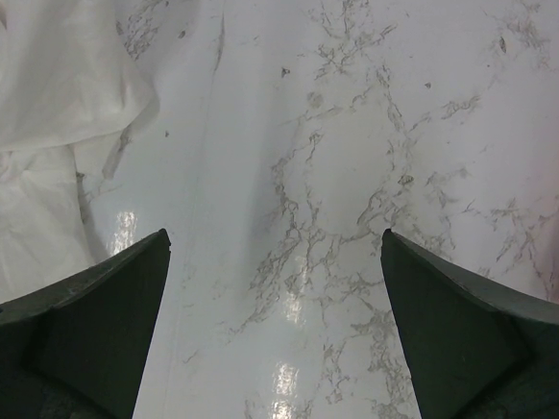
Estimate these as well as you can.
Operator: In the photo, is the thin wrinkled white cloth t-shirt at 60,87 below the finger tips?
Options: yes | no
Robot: no
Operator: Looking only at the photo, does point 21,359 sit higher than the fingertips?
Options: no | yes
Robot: no
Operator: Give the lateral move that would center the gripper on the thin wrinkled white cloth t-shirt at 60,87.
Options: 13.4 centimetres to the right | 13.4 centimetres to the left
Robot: 13.4 centimetres to the left
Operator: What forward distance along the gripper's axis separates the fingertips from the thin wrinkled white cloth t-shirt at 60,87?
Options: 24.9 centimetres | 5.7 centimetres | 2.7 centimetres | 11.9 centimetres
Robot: 11.9 centimetres
